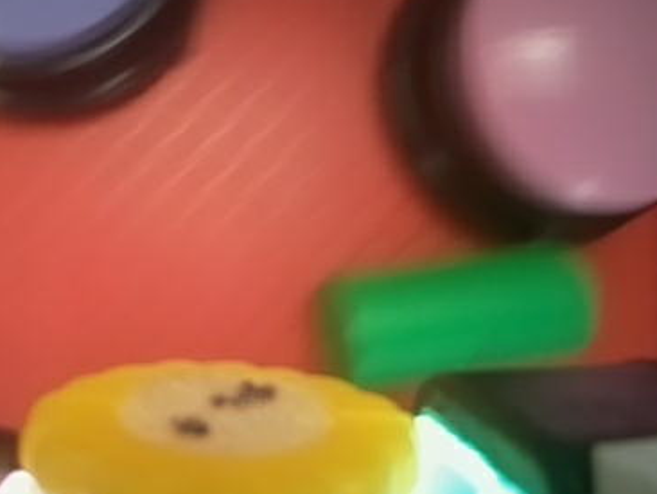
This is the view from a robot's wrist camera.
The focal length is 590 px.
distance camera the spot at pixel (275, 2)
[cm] 16.8 cm
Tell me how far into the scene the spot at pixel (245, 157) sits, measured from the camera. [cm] 16.5 cm
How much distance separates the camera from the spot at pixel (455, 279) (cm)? 15.5 cm
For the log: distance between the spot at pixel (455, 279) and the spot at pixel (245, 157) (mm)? 64 mm
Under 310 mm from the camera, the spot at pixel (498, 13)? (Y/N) Y
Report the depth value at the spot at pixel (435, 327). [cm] 14.9 cm
